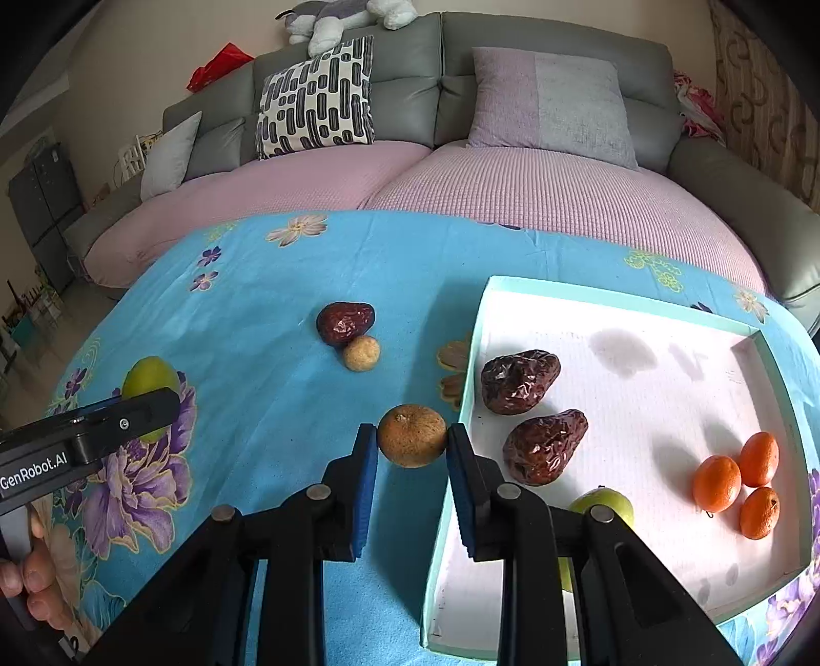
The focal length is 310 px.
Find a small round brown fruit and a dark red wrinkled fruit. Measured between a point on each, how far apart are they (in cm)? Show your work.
Small round brown fruit: at (411, 431), depth ≈ 10.8 cm
Dark red wrinkled fruit: at (539, 447), depth ≈ 12.8 cm
Gap in the image plane ≈ 6.0 cm
Depth gap = 12.8 − 10.8 = 2.0 cm
Distance = √(gap in the image plane² + depth gap²) = √(6.0² + 2.0²) = 6.3 cm
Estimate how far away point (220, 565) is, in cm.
4.7
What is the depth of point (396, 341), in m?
0.227
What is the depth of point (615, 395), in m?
0.171
